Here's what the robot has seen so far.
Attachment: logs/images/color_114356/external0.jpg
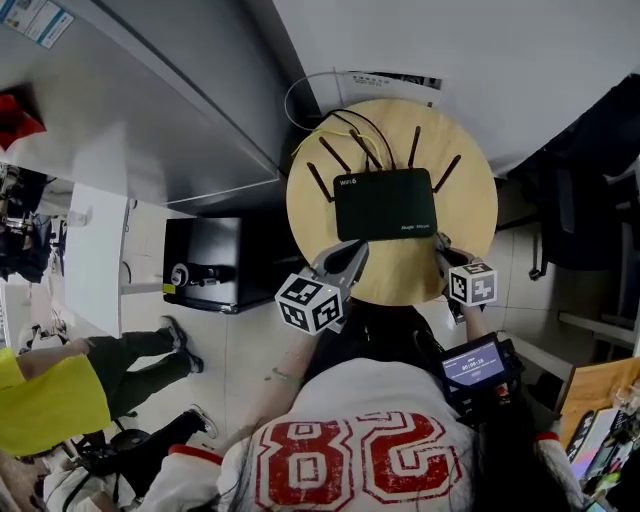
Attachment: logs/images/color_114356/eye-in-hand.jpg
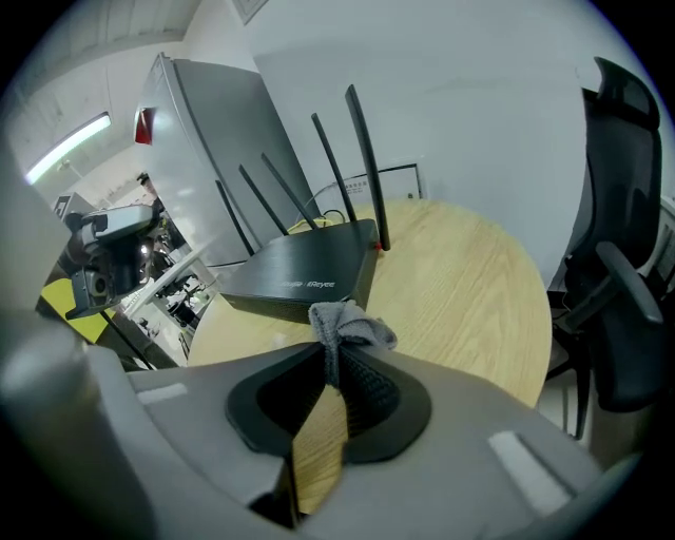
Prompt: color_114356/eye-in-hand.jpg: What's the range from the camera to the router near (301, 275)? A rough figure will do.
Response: 17 cm

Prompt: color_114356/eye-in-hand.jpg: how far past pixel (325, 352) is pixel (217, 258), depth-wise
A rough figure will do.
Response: 49 cm

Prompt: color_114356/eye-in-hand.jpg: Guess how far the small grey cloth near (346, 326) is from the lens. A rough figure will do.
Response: 10 cm

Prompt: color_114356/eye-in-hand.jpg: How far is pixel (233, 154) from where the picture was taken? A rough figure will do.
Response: 41 cm

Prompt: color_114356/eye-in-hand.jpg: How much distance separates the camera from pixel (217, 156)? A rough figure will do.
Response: 36 cm

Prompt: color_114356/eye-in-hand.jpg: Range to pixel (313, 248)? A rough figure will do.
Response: 22 cm

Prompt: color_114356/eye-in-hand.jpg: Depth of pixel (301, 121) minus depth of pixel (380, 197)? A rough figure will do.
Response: 23 cm

